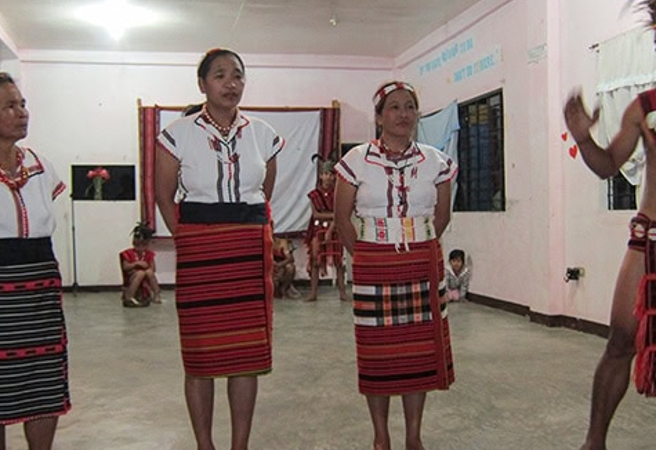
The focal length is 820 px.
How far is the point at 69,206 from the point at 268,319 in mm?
8477

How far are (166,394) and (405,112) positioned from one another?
230cm

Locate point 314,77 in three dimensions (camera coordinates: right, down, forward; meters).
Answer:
(-0.19, -2.00, 11.20)

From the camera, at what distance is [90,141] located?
10832 mm

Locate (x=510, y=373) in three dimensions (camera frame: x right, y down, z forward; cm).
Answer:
(108, 88, 483)

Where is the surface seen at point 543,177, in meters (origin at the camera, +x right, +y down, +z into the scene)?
(1.84, -0.41, 6.95)

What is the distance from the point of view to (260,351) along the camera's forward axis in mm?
2902

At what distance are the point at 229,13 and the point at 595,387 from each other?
6793mm

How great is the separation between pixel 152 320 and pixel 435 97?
173 inches

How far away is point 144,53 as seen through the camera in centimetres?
1083

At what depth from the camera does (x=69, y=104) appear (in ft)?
35.5

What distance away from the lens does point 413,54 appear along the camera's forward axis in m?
10.5

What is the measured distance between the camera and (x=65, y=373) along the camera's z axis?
273 centimetres

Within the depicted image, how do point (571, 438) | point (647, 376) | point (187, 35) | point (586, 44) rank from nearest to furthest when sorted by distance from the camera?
point (647, 376), point (571, 438), point (586, 44), point (187, 35)

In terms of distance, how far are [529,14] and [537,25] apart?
223 millimetres

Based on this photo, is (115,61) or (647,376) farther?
(115,61)

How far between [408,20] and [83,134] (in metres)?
4.56

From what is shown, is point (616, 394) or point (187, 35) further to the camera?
point (187, 35)

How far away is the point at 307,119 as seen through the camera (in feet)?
35.9

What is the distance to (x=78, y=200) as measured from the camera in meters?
10.8

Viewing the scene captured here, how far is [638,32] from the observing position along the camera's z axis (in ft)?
18.1

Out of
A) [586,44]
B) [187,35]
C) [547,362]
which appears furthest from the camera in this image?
[187,35]

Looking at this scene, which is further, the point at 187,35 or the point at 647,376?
the point at 187,35
